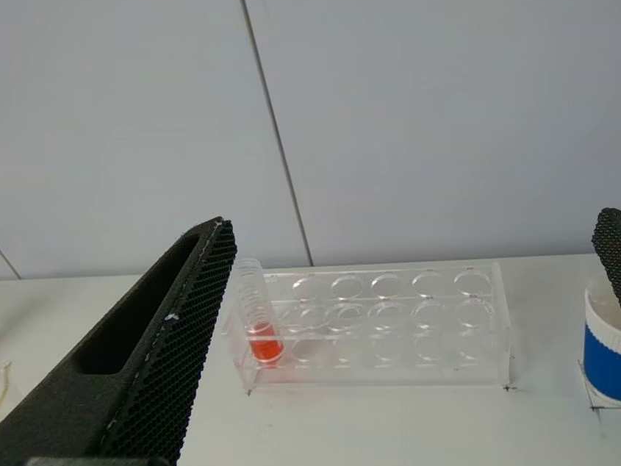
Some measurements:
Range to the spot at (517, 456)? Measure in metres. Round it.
Approximately 0.33 m.
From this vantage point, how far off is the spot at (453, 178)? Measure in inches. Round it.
19 in, roughly.
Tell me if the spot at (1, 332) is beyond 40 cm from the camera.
Yes
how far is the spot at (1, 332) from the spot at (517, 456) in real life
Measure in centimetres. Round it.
Around 57 cm.
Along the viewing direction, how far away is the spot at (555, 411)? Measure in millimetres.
The spot at (555, 411) sits about 355 mm away.
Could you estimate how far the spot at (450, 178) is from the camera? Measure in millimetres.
It's about 491 mm away.
